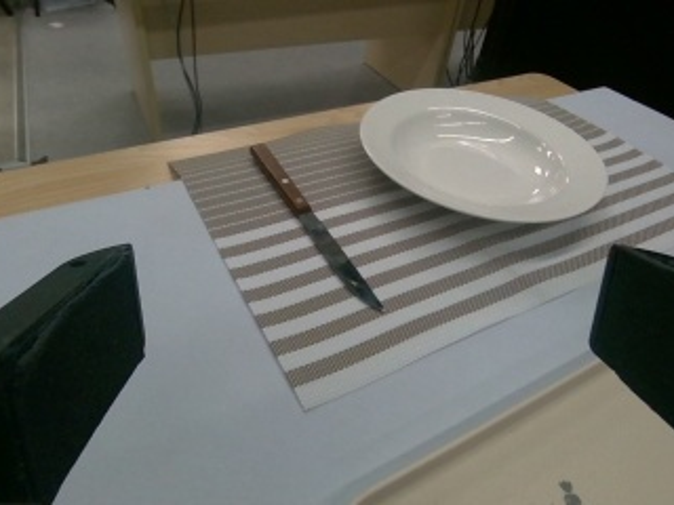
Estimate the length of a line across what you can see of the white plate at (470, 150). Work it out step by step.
Real size ~ 20.9 cm
Edge pixels: (360, 125), (605, 186)
Size in pixels = sqrt((605 - 360)**2 + (186 - 125)**2) = 252 px
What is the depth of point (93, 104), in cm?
189.7
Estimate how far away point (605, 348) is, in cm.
9.0
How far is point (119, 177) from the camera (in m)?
0.424
